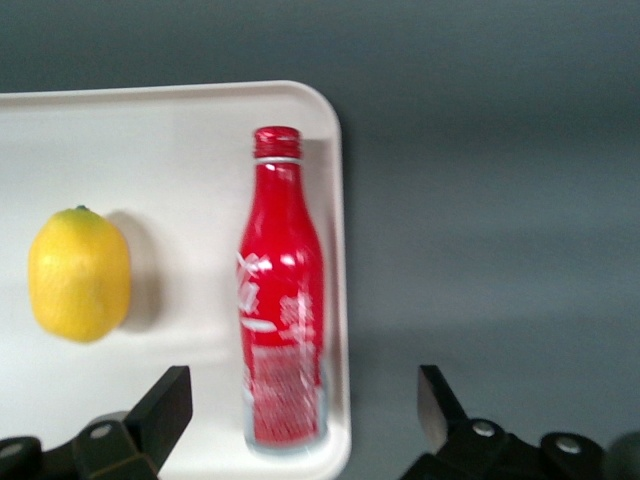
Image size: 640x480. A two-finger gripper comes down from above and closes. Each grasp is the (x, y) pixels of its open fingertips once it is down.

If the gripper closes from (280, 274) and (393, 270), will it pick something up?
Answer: No

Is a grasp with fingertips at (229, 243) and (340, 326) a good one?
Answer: Yes

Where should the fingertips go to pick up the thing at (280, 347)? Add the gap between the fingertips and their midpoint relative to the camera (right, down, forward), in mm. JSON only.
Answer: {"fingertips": [[227, 290], [341, 286]], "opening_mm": 72, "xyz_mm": [-26, 30, 245]}

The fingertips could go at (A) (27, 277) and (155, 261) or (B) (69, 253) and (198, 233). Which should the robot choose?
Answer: A

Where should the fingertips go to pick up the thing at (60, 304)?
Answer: [[25, 287], [160, 270]]

